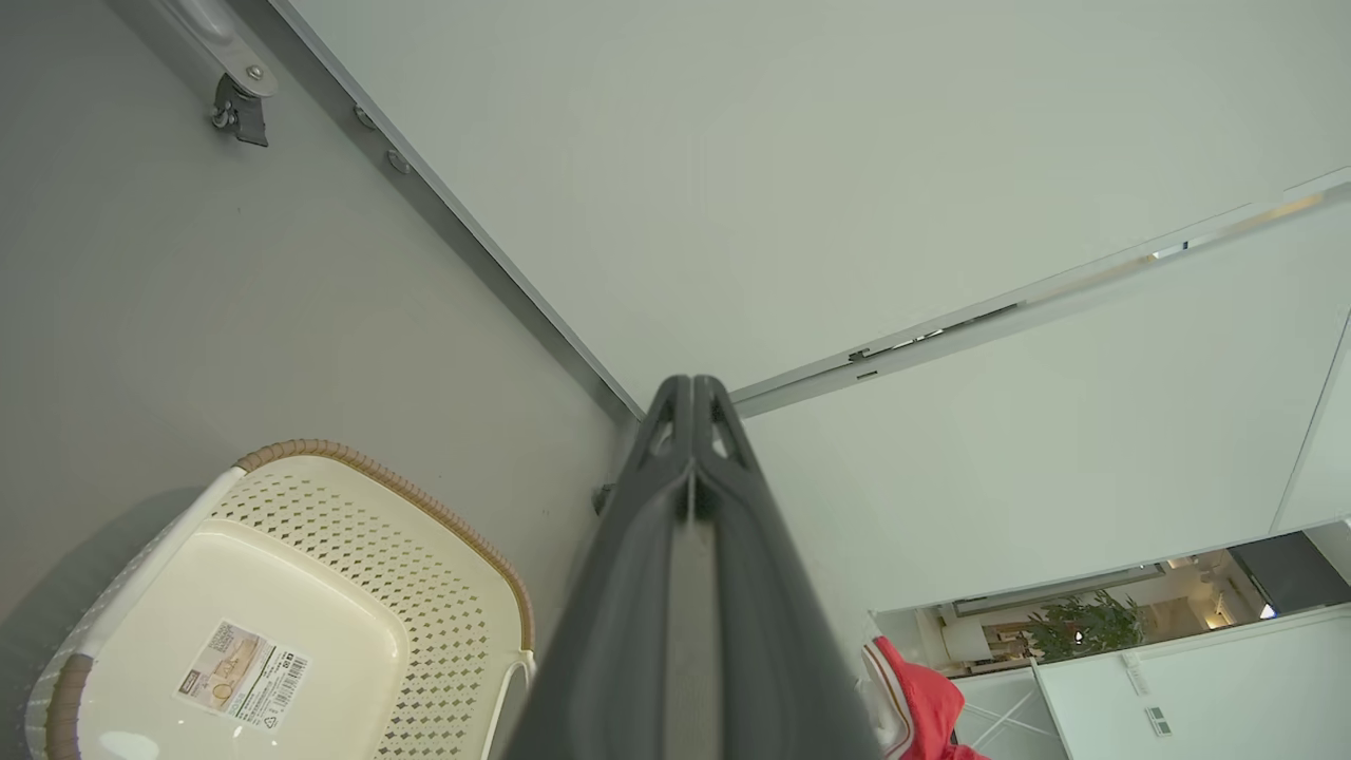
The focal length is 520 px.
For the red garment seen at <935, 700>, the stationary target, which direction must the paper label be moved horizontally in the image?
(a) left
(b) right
(b)
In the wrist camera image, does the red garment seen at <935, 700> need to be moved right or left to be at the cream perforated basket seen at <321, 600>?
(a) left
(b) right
(a)
